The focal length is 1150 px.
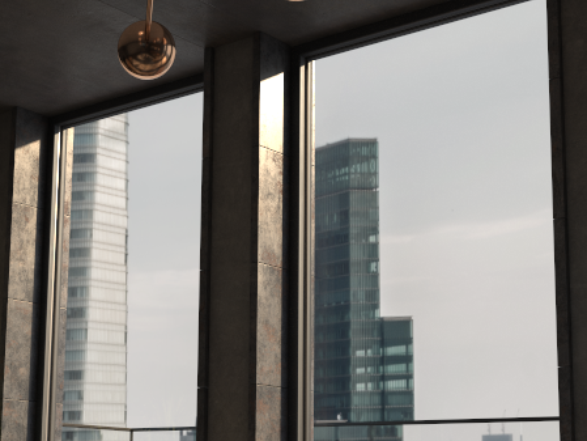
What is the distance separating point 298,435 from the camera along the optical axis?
567 cm

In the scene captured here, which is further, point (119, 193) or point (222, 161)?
point (119, 193)

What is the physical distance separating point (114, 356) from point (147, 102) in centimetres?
150

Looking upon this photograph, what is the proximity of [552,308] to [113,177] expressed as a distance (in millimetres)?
2920

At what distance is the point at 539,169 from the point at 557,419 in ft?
3.61

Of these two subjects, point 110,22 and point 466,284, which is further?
point 110,22

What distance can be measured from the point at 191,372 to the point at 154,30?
2.86 metres

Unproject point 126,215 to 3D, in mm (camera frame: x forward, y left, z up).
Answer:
(6749, 984, 30)

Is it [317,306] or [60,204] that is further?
[60,204]

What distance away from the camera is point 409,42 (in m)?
5.77

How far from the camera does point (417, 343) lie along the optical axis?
5412 millimetres

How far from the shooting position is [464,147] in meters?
5.47

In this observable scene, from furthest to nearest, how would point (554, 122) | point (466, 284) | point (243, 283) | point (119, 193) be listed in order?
point (119, 193) → point (243, 283) → point (466, 284) → point (554, 122)

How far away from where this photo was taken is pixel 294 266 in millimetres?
5878

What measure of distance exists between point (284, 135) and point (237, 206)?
0.45 m

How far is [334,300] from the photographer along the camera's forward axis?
5.74 metres

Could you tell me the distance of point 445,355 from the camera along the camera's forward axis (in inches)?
209

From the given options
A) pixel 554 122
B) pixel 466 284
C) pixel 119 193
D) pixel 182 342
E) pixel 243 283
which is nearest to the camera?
pixel 554 122

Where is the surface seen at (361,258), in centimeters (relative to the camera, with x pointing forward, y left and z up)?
(569, -33, -19)

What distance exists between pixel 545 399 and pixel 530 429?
0.15 meters

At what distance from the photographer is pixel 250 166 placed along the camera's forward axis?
588 centimetres

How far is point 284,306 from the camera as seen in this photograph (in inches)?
229

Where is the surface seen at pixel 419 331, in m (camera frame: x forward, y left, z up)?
(5.42, -0.58, -0.52)
